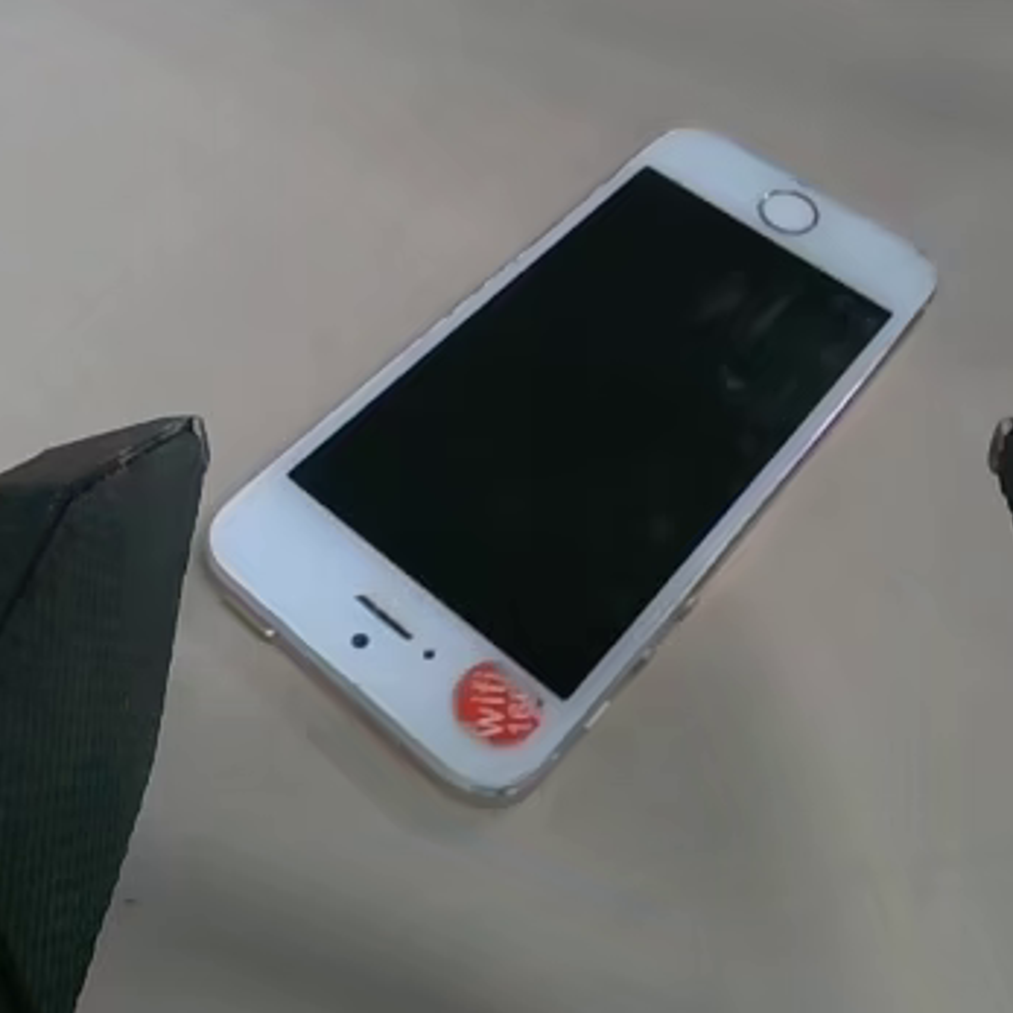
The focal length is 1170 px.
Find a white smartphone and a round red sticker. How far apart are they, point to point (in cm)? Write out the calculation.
White smartphone: pixel (483, 541), depth ≈ 15.3 cm
Round red sticker: pixel (497, 710), depth ≈ 13.9 cm
Offset in the image plane ≈ 1.9 cm
Depth offset = 15.3 - 13.9 = 1.4 cm
Straight-line distance = √(offset in the image plane² + depth offset²) = √(1.9² + 1.4²) = 2.4 cm
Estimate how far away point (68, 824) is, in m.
0.073
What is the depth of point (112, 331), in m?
0.165
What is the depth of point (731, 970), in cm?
12.5
